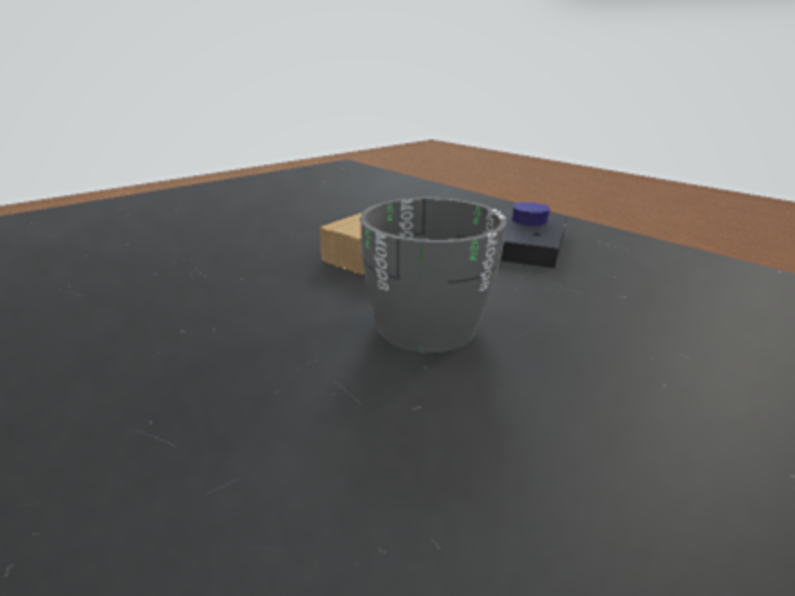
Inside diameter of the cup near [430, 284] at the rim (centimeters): 7.7
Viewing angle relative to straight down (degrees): 64
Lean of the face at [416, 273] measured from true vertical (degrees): 4
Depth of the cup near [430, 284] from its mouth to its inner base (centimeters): 6.7
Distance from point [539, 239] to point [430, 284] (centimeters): 18.9
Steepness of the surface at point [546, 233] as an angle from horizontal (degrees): 1
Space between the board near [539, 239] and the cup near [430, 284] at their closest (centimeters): 9.2
